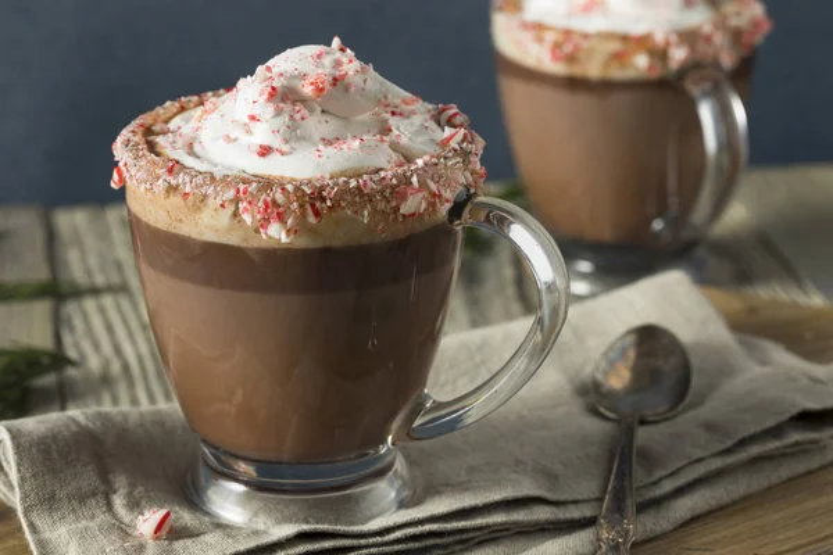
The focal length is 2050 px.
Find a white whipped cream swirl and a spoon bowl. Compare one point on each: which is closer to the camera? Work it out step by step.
White whipped cream swirl: pixel (307, 121), depth ≈ 50.3 cm
Spoon bowl: pixel (642, 375), depth ≈ 59.7 cm
Compare the depths: 50.3 < 59.7
Closer to the camera: white whipped cream swirl
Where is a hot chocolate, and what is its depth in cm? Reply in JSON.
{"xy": [315, 279], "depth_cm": 49.6}
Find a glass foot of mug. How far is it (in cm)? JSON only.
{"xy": [297, 490], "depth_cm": 53.2}
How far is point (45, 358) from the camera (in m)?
0.639
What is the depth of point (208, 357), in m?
0.518
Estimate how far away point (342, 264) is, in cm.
49.5
